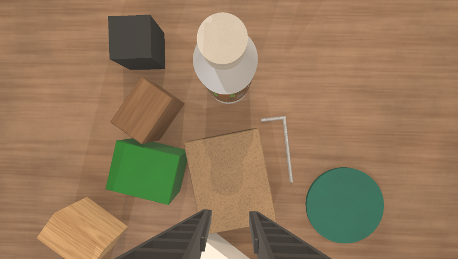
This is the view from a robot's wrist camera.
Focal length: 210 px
Sideways distance, fingertips to the block at (147, 111), in cm? Just the number. Positive means right.
-8.2

Sideways distance, fingertips to the bottle at (224, 55), in cm? Just the number. Positive means right.
-0.3

Sideways distance, fingertips to the block at (82, 231), in cm? Just the number. Use signs: + is right.
-15.4

Sideways distance, fingertips to the hex key at (286, 141), in cm? Just the number. Count right as positive.
6.6

Sideways distance, fingertips to pixel (170, 61), in cm? Just the number. Positive means right.
-7.4

Sideways distance, fingertips to the coaster at (344, 205), in cm? Just the number. Use signs: + is right.
13.6

Looking down the gripper's axis, how far ahead of the tips is the hex key at (286, 141), in cm? Just the number.
11.6

